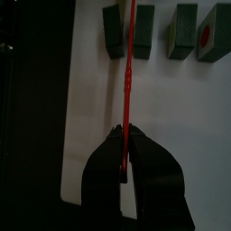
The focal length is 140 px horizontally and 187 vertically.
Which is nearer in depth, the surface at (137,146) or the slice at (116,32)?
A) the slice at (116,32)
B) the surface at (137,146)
B
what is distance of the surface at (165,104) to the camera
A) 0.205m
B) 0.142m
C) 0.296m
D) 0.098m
A
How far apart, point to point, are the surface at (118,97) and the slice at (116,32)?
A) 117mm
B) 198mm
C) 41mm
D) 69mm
D
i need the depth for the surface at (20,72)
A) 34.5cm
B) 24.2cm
B
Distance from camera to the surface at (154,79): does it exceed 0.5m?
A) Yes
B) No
B
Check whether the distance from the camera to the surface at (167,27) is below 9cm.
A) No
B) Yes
A
